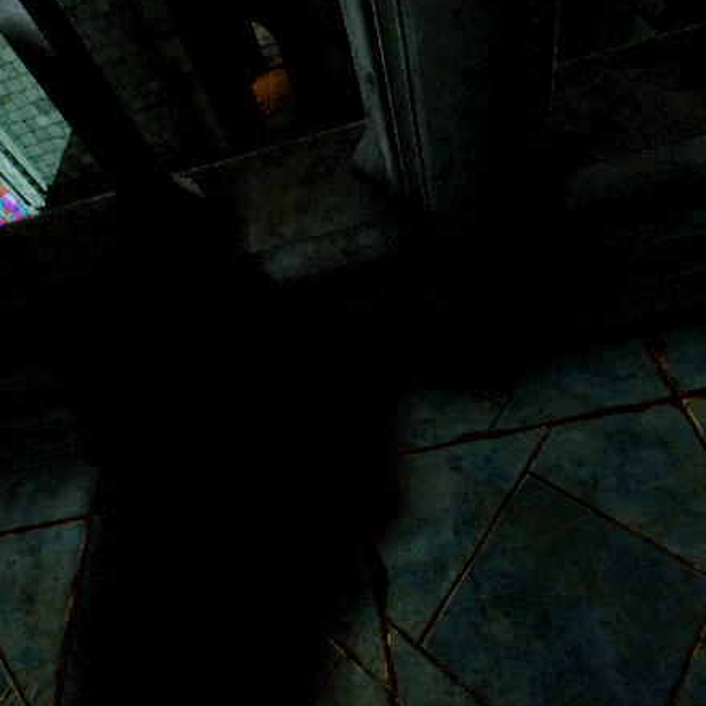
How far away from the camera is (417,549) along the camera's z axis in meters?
2.09

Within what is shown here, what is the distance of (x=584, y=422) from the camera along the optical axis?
2.22m

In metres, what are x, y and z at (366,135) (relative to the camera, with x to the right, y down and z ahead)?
(0.05, -0.77, 1.78)

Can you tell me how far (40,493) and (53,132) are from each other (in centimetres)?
1314

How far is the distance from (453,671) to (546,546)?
564mm

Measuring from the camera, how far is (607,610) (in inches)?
72.6

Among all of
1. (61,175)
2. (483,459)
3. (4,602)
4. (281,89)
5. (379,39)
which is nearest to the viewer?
(379,39)

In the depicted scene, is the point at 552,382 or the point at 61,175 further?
the point at 61,175

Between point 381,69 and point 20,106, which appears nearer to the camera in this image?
point 381,69

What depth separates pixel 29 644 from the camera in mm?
2248

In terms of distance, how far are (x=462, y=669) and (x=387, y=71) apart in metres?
1.95

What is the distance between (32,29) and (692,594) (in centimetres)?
268

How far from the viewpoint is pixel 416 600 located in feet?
6.55

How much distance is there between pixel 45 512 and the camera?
2.59 metres

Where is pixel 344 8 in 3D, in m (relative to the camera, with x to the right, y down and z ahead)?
(-0.03, -0.99, 1.45)

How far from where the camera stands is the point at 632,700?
1.70 meters

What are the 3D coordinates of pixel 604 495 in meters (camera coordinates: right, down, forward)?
(0.99, 0.55, 2.05)

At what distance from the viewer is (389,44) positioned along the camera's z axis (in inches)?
50.4

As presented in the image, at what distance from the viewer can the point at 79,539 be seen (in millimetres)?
2467

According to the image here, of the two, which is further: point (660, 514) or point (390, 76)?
point (660, 514)

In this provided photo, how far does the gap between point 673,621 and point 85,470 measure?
2.65 m

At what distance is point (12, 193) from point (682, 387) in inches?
607

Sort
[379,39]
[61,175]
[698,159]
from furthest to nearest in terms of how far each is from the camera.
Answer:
[61,175] → [698,159] → [379,39]
